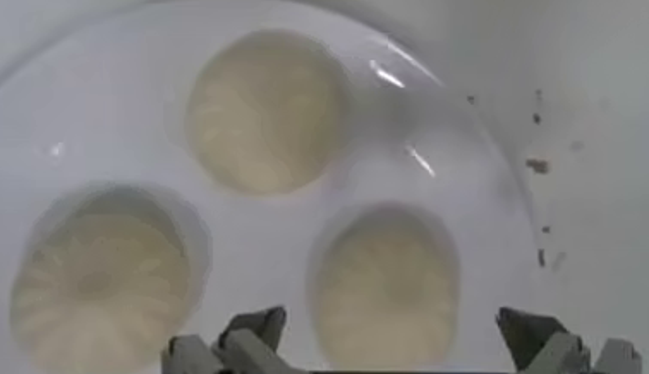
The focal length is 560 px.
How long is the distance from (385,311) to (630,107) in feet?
0.649

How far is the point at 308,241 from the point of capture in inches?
11.77

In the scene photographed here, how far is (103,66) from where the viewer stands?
28.2 centimetres

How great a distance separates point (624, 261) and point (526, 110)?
0.108 metres

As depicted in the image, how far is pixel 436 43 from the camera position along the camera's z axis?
1.065ft

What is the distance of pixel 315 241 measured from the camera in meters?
0.299

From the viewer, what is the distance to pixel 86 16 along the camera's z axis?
0.306 m

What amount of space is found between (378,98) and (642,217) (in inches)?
7.07

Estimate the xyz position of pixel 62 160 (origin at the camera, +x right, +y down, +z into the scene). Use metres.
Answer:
(-0.129, -0.013, 0.288)

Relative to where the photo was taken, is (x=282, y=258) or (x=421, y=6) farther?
(x=421, y=6)

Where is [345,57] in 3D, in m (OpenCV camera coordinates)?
(0.012, -0.067, 0.291)

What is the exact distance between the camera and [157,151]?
293 millimetres

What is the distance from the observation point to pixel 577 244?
0.320 meters

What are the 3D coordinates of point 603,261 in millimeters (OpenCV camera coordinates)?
(165, 44, 321)

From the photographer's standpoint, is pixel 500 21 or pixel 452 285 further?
pixel 500 21

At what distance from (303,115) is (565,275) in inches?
6.96

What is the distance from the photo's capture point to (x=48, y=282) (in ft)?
0.929

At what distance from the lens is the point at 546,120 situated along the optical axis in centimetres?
32.7

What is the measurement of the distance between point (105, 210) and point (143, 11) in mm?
100

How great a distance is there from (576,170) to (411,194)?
107mm
